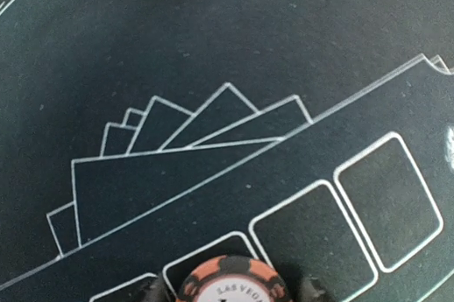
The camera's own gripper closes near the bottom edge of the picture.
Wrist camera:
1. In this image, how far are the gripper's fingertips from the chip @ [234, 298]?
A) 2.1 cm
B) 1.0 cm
B)
